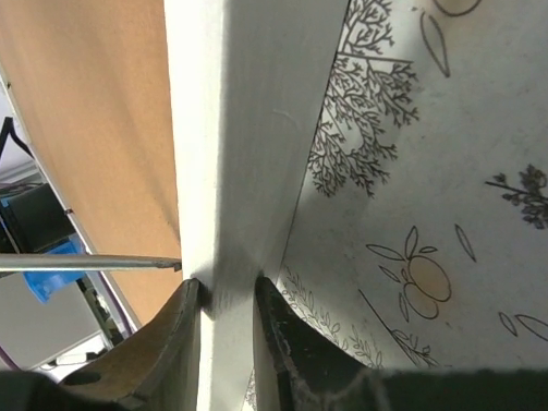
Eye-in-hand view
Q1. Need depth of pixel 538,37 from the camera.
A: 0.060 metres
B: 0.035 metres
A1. A

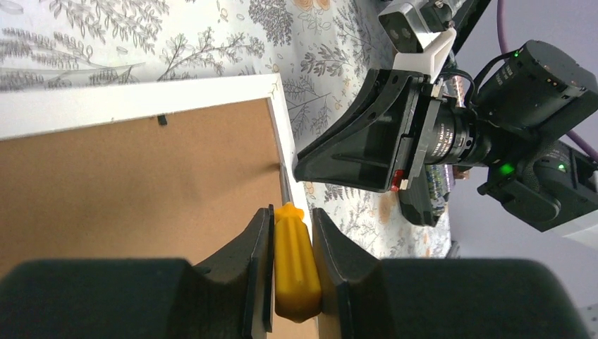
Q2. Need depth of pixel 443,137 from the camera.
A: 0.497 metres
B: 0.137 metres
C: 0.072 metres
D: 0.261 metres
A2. D

